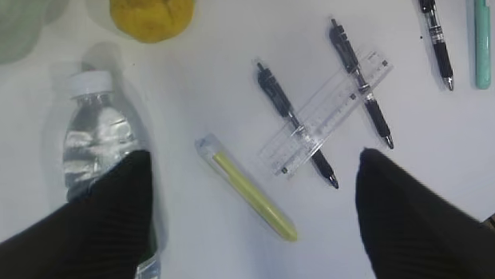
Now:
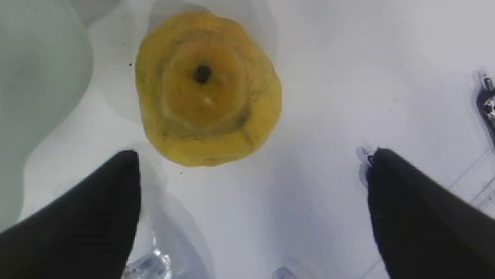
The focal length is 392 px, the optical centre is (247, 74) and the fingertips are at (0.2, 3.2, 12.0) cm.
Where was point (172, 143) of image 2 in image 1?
[126, 12]
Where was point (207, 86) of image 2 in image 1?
out of view
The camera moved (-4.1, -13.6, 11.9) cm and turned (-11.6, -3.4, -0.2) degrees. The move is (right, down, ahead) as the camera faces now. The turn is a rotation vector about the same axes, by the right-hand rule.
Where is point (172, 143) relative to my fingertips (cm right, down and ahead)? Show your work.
Match in image 1: (126, 12)
Lens distortion: small
Corrected for the turn = (126, 12) rotated by (11.6, 3.4, 0.2) degrees = (146, -72)
Parallax in y = -72 - 143 = -215 px
Pixels from centre = -72 - 74 = -146 px
Depth = (focal length * move down - pixels from centre * move ahead) / parallax = (392 * (-13.6) - (-146) * 11.9) / (-215) = (-5331.2 - (-1737.4)) / (-215) = -3593.8 / (-215) = 16.7 cm
Right of the camera = (x - centre x) * depth / focal length = (172 - 247) * 16.7 / 392 = -3.2 cm
Down from the camera = (y - centre y) * depth / focal length = (143 - 74) * 16.7 / 392 = 2.9 cm
From the fingertips = (right, down, depth) - fingertips = (-3.2, 2.9, 16.7) - (0.2, 3.2, 12.0) = (-3.4, -0.3, 4.7) cm
Between the fingers? no
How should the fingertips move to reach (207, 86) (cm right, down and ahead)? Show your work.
Match in image 1: out of view, so can't triangulate
Depth by eye ~ 13.5 cm
Right of the camera = (x - centre x) * depth / focal length = (207 - 247) * 13.5 / 392 = -1.4 cm
Down from the camera = (y - centre y) * depth / focal length = (86 - 74) * 13.5 / 392 = 0.4 cm
From the fingertips = (right, down, depth) - fingertips = (-1.4, 0.4, 13.5) - (0.2, 3.2, 12.0) = (-1.6, -2.8, 1.5) cm
Between the fingers? no
